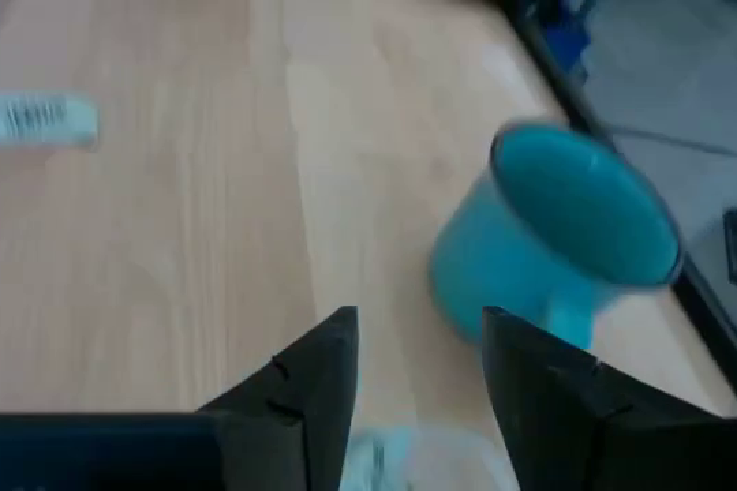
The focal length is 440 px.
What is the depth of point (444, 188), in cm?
33.8
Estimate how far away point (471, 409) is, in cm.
24.0
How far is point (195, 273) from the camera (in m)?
0.233
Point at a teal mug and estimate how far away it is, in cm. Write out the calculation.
Location: (534, 233)
Edge pixels: (463, 200), (620, 291)
Size in the image = √((620 - 463)² + (291 - 200)²) = 181 px
True size ≈ 8.8 cm
Depth = focal length × true size / size in the image = 440 × 8.8 / 181 = 21.4 cm
